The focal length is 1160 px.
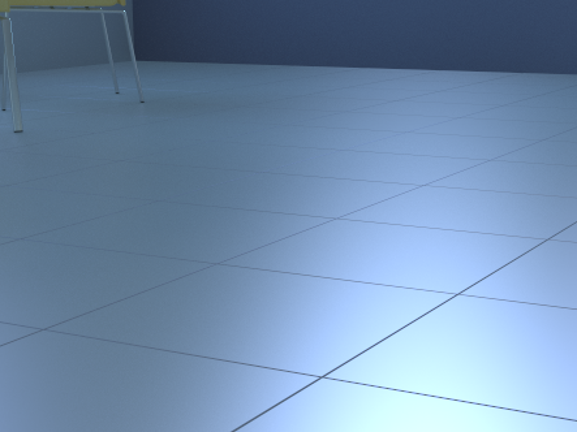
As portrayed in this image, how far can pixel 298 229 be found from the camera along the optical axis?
194cm

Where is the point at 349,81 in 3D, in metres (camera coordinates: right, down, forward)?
(0.25, -0.54, 4.64)

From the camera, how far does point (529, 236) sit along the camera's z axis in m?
1.85

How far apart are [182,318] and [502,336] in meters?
0.40

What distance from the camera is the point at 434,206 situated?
6.91ft

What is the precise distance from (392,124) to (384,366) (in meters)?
2.06

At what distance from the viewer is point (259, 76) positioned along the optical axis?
496 cm

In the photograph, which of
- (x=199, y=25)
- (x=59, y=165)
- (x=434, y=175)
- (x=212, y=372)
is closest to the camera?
(x=212, y=372)

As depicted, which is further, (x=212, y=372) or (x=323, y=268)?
(x=323, y=268)

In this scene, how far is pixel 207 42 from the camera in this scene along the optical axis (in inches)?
226

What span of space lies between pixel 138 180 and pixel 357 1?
3.00 metres

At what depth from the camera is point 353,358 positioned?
1296 millimetres

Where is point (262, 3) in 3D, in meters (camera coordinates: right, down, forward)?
(-0.13, -1.02, 5.53)

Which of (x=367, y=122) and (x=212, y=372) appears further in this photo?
(x=367, y=122)

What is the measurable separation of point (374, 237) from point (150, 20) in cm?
425

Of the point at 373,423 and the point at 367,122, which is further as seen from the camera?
the point at 367,122

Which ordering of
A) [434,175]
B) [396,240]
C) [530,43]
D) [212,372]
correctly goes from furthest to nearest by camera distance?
[530,43] > [434,175] > [396,240] > [212,372]

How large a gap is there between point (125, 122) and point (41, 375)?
2.21 metres

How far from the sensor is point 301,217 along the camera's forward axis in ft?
6.68

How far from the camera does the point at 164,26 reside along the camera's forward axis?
19.2 ft

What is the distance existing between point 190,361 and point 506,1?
387cm

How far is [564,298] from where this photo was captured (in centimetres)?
149

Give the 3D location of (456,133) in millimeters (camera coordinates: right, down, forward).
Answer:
(448, -220, 3057)
